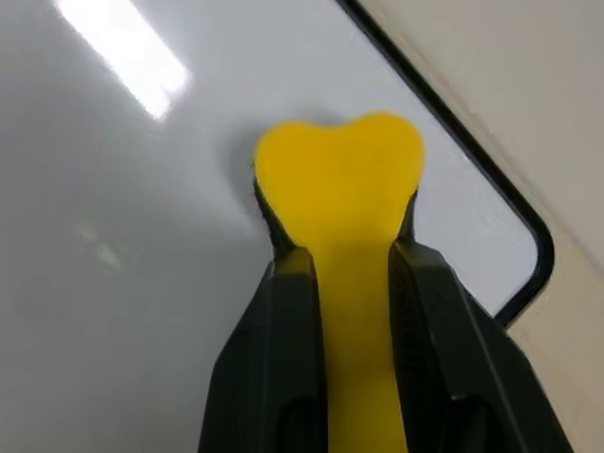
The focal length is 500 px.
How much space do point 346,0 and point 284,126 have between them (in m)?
0.05

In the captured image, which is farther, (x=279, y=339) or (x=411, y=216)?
(x=411, y=216)

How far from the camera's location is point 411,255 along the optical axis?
0.289 feet

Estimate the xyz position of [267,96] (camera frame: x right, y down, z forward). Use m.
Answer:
(-0.008, -0.032, 0.121)

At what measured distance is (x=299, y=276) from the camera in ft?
0.27

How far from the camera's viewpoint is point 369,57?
0.13 m

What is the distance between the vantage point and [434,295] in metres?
0.07

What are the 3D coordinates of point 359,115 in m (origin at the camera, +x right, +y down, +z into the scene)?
(0.015, -0.029, 0.128)

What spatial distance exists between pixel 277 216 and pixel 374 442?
4.5cm

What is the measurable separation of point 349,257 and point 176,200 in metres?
0.04

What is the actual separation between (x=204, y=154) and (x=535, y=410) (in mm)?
84

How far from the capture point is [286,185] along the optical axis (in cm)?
10.2

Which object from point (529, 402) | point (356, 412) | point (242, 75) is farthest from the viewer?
point (242, 75)

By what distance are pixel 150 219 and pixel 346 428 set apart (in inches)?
2.36

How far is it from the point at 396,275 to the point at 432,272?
0.01 metres

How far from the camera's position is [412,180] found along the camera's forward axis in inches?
4.17

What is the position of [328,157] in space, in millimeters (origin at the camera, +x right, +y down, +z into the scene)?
(6, -15, 105)

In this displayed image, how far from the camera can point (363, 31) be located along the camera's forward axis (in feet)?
0.44

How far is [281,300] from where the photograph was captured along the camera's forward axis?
2.95 inches

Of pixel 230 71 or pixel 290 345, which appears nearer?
pixel 290 345

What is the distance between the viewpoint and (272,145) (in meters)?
0.10

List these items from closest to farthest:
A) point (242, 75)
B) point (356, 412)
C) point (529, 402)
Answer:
point (529, 402)
point (356, 412)
point (242, 75)
